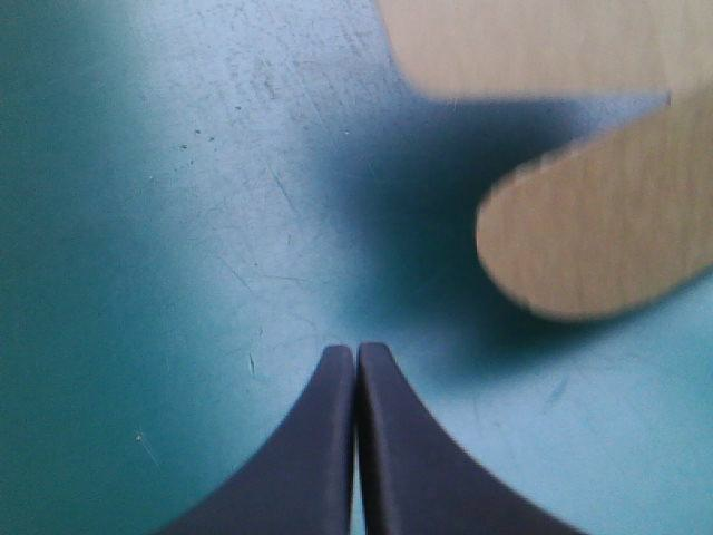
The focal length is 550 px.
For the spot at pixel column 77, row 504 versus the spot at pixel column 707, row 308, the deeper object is the spot at pixel column 707, row 308.
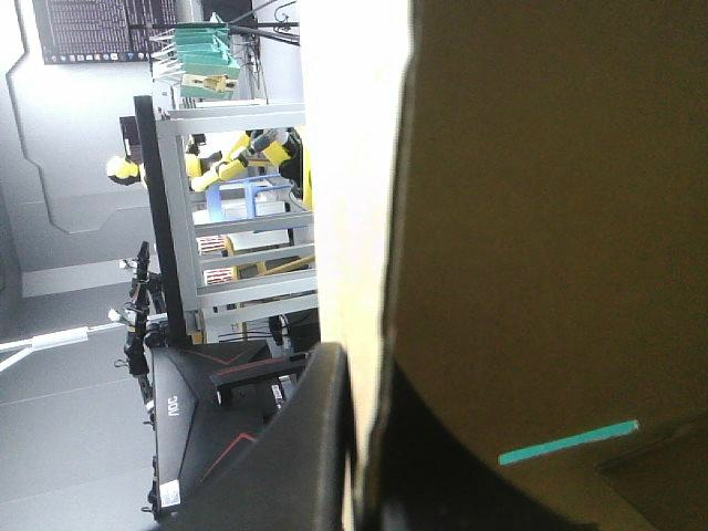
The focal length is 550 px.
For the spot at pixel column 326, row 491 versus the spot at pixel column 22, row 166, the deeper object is the spot at pixel column 22, row 166.
